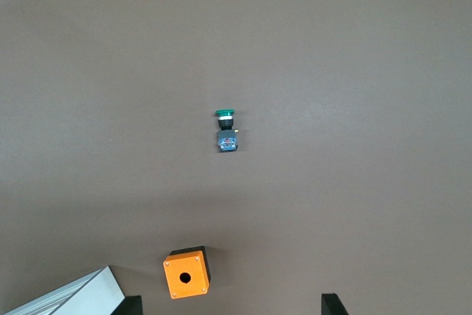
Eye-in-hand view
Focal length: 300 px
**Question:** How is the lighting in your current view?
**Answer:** Fairly even, with soft shadows.

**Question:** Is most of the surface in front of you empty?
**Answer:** Yes, mostly empty.

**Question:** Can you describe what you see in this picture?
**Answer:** A small green-topped push button with a blue base lies on a plain grey-brown surface, with an orange box with a dark round hole below it, part of a white object in the lower left corner, and my two black gripper tips at the bottom edge.

**Question:** How big is the gap between the gripper tips and the button located at (225, 130)?
**Answer:** 44.8 cm

